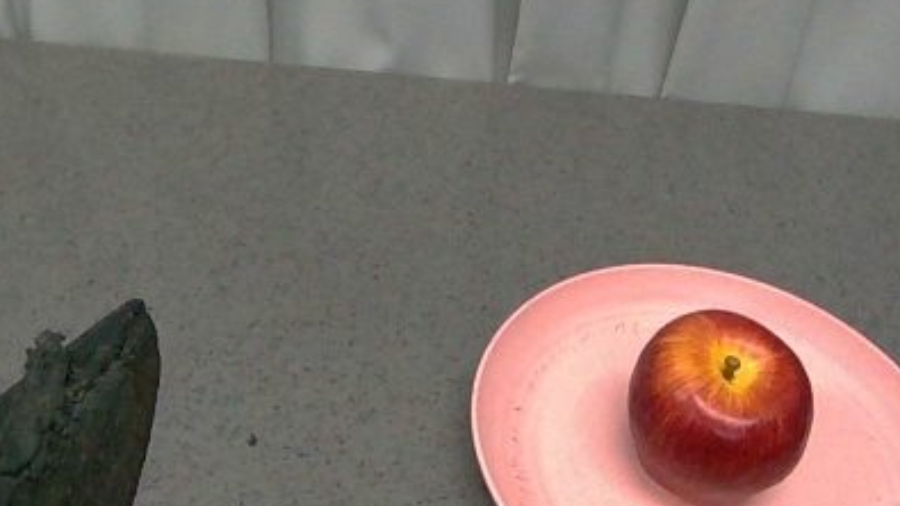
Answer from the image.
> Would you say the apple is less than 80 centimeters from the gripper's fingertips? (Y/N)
Y.
